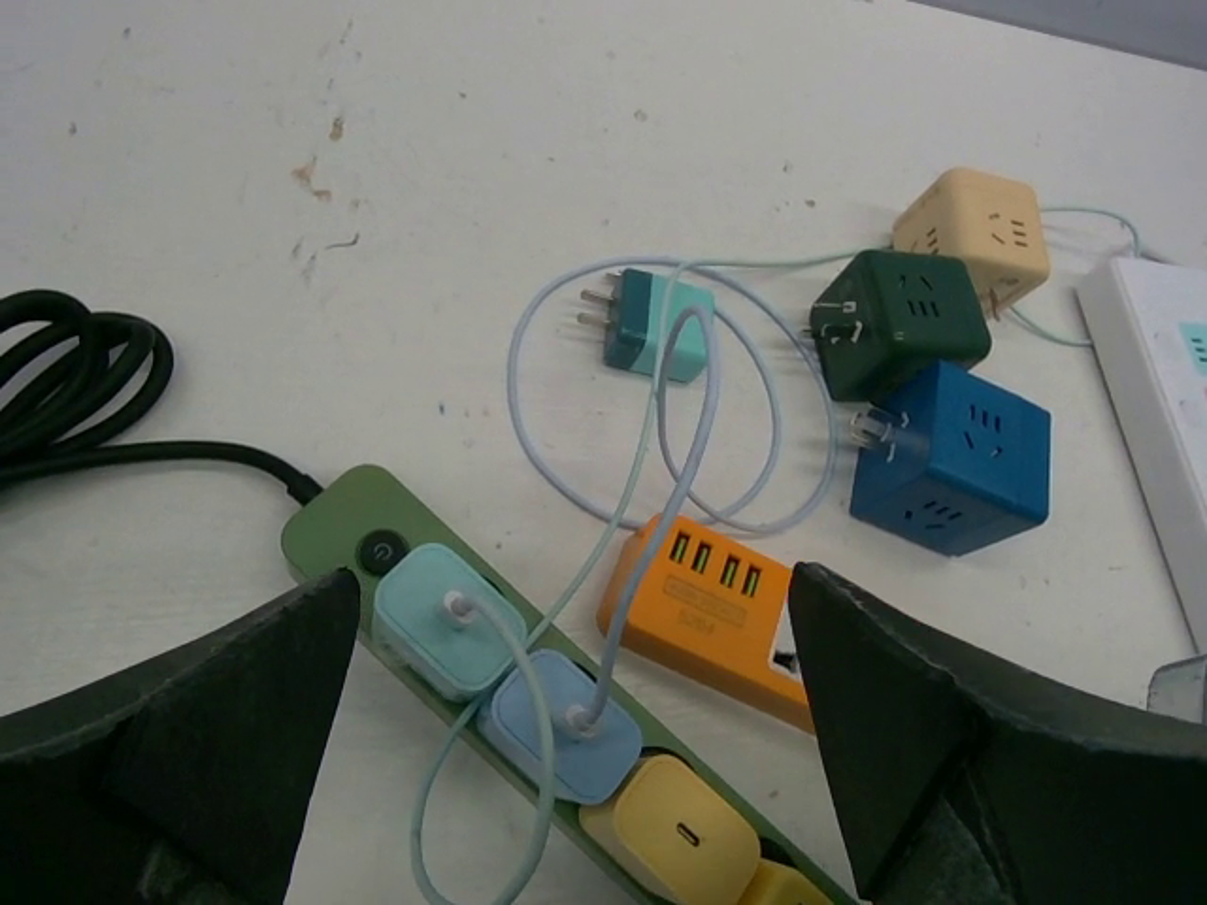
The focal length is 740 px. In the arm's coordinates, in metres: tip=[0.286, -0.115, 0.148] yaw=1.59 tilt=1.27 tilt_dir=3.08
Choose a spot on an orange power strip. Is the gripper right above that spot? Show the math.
Orange power strip: pixel (710, 604)
Where the gripper would land: (526, 638)
Gap right in the image ≈ 0.074 m
Gap up in the image ≈ 0.025 m
Image right, in the arm's axes = (cos(yaw), sin(yaw)) = (cos(1.59), sin(1.59)) = (-0.019, 1.000)
Image up, in the arm's axes = (-sin(yaw), cos(yaw)) = (-1.000, -0.019)
Move = gap right · image right + gap up · image up = 0.074 · (-0.019, 1.000) + 0.025 · (-1.000, -0.019) = (-0.026, 0.074) m
Goal = tip + move = (0.286, -0.115) + (-0.026, 0.074) = (0.260, -0.041) m
Distance to move = √((-0.026)² + 0.074²) = 0.078 m
Lined up (within 0.02 m)? 0.078 ≥ 0.02, so no
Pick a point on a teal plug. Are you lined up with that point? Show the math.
Teal plug: pixel (634, 302)
Where the gripper would land: (526, 638)
Gap right in the image ≈ 0.048 m
Gap up in the image ≈ 0.157 m
Image right, in the arm's axes = (cos(yaw), sin(yaw)) = (cos(1.59), sin(1.59)) = (-0.019, 1.000)
Image up, in the arm's axes = (-sin(yaw), cos(yaw)) = (-1.000, -0.019)
Move = gap right · image right + gap up · image up = 0.048 · (-0.019, 1.000) + 0.157 · (-1.000, -0.019) = (-0.158, 0.045) m
Goal = tip + move = (0.286, -0.115) + (-0.158, 0.045) = (0.128, -0.070) m
Distance to move = √((-0.158)² + 0.045²) = 0.164 m
Lined up (within 0.02 m)? 0.164 ≥ 0.02, so no
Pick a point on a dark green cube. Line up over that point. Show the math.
Dark green cube: pixel (898, 312)
Where the gripper would land: (526, 638)
Gap right in the image ≈ 0.162 m
Gap up in the image ≈ 0.154 m
Image right, in the arm's axes = (cos(yaw), sin(yaw)) = (cos(1.59), sin(1.59)) = (-0.019, 1.000)
Image up, in the arm's axes = (-sin(yaw), cos(yaw)) = (-1.000, -0.019)
Move = gap right · image right + gap up · image up = 0.162 · (-0.019, 1.000) + 0.154 · (-1.000, -0.019) = (-0.157, 0.159) m
Goal = tip + move = (0.286, -0.115) + (-0.157, 0.159) = (0.129, 0.044) m
Distance to move = √((-0.157)² + 0.159²) = 0.223 m
Lined up before the move (within 0.02 m)? 0.223 ≥ 0.02, so no
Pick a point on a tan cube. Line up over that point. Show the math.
Tan cube: pixel (977, 217)
Where the gripper would land: (526, 638)
Gap right in the image ≈ 0.219 m
Gap up in the image ≈ 0.220 m
Image right, in the arm's axes = (cos(yaw), sin(yaw)) = (cos(1.59), sin(1.59)) = (-0.019, 1.000)
Image up, in the arm's axes = (-sin(yaw), cos(yaw)) = (-1.000, -0.019)
Move = gap right · image right + gap up · image up = 0.219 · (-0.019, 1.000) + 0.220 · (-1.000, -0.019) = (-0.224, 0.215) m
Goal = tip + move = (0.286, -0.115) + (-0.224, 0.215) = (0.062, 0.100) m
Distance to move = √((-0.224)² + 0.215²) = 0.310 m
Lined up before the move (within 0.02 m)? 0.310 ≥ 0.02, so no
